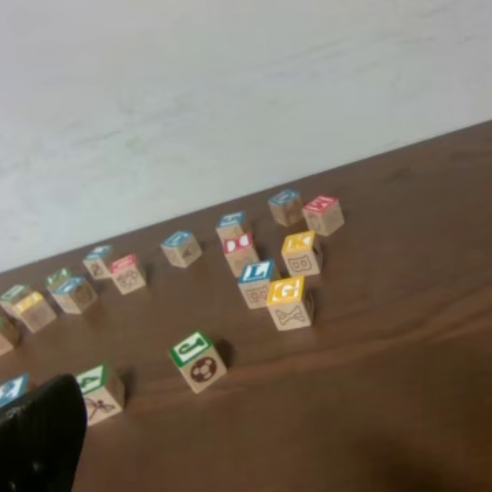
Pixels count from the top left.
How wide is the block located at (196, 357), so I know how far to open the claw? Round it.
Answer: 1 inch
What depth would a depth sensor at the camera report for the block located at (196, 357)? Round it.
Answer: 13 inches
